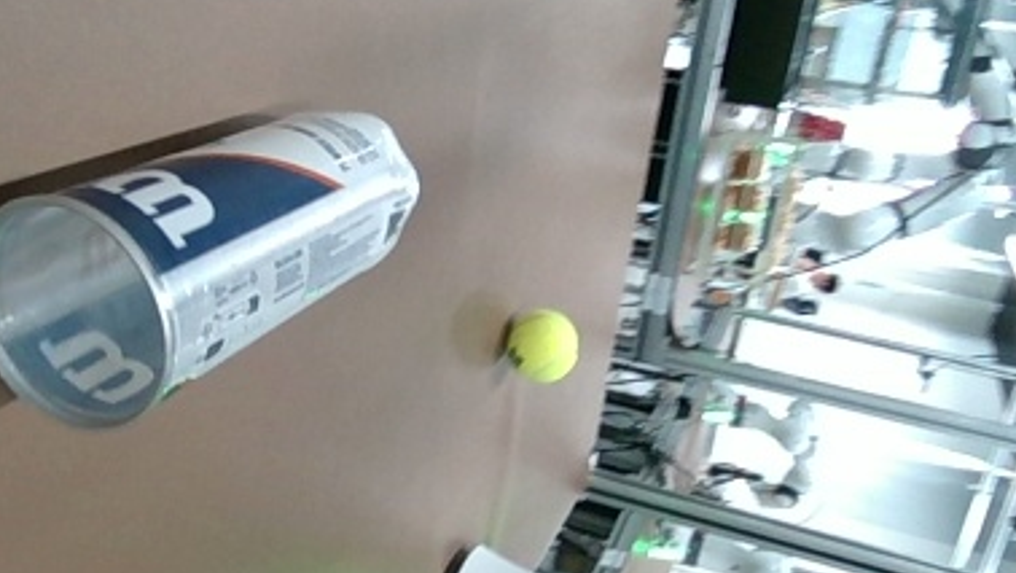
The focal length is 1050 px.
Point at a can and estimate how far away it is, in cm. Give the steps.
Pixel: (194, 256)
Edges: (166, 156), (228, 359)
Span in the image = √((228 − 166)² + (359 − 156)²) = 212 px
Actual span ≈ 7.4 cm
Depth = focal length × actual span ÷ span in the image = 1050 × 7.4 ÷ 212 = 36.7 cm
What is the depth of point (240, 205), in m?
0.367
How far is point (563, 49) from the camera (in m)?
0.918
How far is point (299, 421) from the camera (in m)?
0.593
